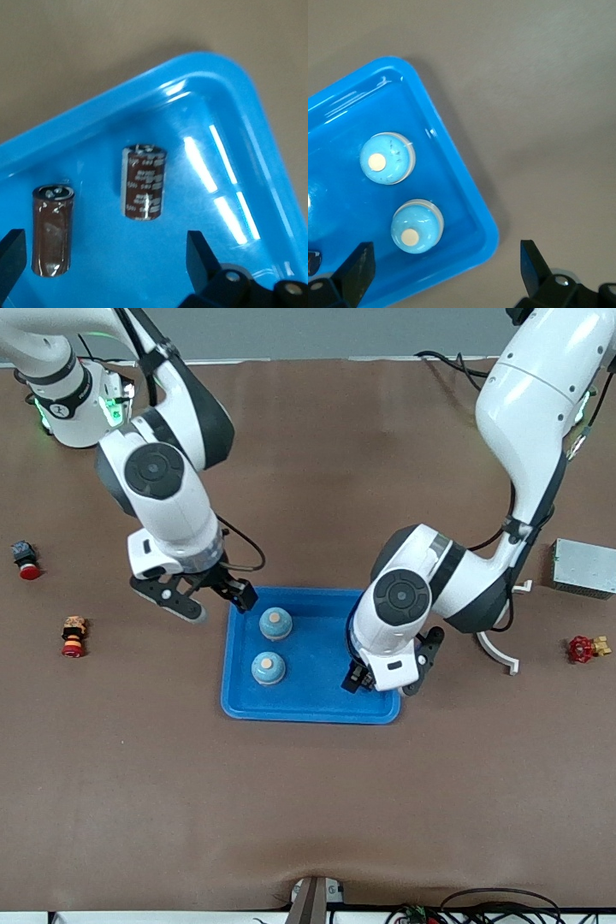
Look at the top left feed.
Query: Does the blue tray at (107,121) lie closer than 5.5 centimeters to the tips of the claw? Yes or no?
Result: no
